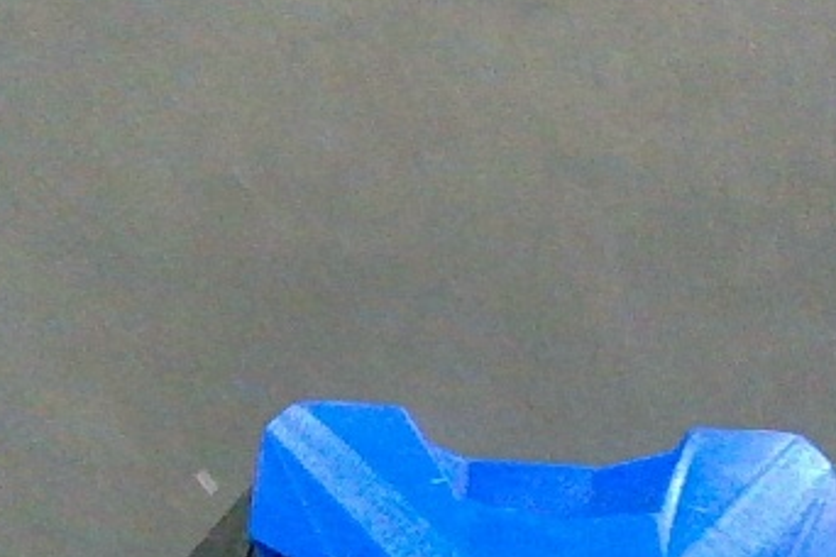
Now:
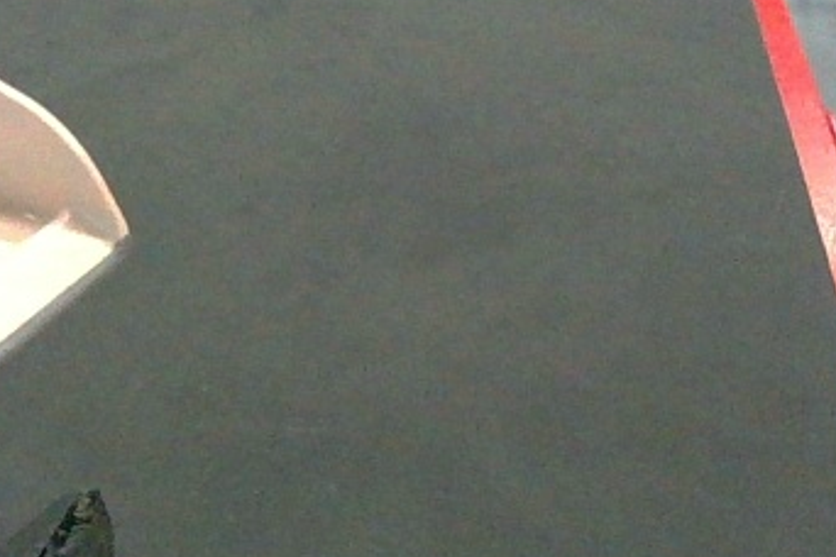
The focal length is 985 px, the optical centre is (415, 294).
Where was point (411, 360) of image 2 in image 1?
[505, 147]
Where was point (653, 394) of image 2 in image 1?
[831, 215]
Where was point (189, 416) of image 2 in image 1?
[213, 213]
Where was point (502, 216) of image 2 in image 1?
out of view
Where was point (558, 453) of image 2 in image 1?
[688, 295]
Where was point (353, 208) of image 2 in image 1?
out of view
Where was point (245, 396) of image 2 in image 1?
[286, 189]
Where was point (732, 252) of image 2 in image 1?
out of view
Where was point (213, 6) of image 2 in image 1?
out of view
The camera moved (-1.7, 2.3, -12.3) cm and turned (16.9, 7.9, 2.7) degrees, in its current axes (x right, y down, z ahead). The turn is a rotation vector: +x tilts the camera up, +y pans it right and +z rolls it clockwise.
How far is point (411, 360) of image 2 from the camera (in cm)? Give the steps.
In image 1: (505, 147)
Lens distortion: small
Corrected for the turn = (505, 147) rotated by (-16.9, -7.9, -2.7) degrees = (368, 439)
Disparity in y = 439 - 360 = 79 px
Pixels from centre = 439 - 294 = 145 px
Depth = (focal length * move down - pixels from centre * move ahead) / disparity = (985 * 2.3 - 145 * (-12.3)) / 79 = (2265.5 - (-1783.5)) / 79 = 4049 / 79 = 51.3 cm
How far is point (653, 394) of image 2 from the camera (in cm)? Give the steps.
In image 1: (831, 215)
Lens distortion: small
Corrected for the turn = (831, 215) rotated by (-16.9, -7.9, -2.7) degrees = (686, 490)
Disparity in y = 490 - 394 = 96 px
Pixels from centre = 490 - 294 = 196 px
Depth = (focal length * move down - pixels from centre * move ahead) / disparity = (985 * 2.3 - 196 * (-12.3)) / 96 = (2265.5 - (-2410.8)) / 96 = 4676.3 / 96 = 48.7 cm
